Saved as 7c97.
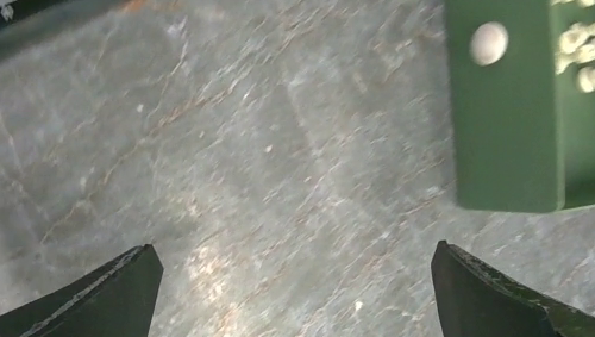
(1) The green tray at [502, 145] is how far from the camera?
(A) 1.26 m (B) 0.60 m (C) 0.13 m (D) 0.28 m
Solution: D
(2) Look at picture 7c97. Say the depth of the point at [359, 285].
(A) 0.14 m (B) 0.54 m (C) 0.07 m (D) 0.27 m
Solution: D
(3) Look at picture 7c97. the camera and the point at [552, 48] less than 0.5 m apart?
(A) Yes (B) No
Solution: A
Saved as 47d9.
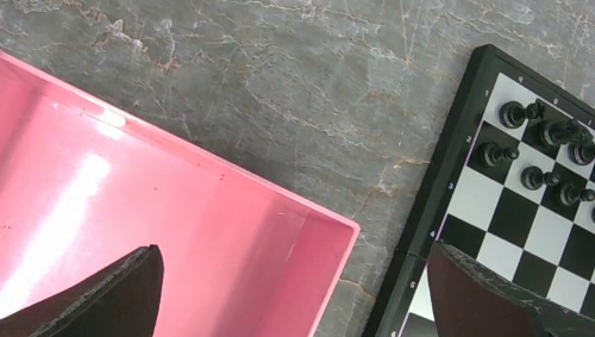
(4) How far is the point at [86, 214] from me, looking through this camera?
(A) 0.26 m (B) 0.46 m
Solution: A
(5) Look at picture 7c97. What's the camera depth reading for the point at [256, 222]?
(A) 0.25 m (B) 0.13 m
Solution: A
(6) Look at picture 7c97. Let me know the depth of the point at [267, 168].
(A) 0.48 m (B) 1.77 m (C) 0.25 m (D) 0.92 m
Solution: C
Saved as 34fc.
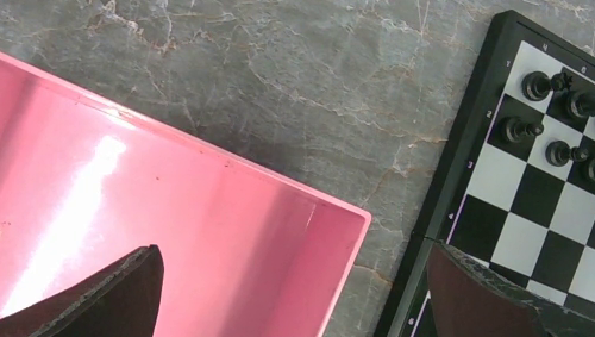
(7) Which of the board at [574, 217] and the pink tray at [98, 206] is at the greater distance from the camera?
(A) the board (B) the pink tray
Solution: A
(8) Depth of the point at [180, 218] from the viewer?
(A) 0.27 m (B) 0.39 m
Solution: A
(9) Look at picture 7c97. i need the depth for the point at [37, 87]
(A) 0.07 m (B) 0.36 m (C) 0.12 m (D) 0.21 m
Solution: D
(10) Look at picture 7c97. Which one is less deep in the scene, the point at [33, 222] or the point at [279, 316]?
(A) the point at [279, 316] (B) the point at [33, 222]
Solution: B
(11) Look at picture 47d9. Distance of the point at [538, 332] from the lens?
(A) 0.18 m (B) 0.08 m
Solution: B
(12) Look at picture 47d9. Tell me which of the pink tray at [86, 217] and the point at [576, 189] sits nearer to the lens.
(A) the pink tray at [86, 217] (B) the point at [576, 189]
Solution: A
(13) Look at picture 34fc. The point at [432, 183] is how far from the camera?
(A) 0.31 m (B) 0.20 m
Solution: A
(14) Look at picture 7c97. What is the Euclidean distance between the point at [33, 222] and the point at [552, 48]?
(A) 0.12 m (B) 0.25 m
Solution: B
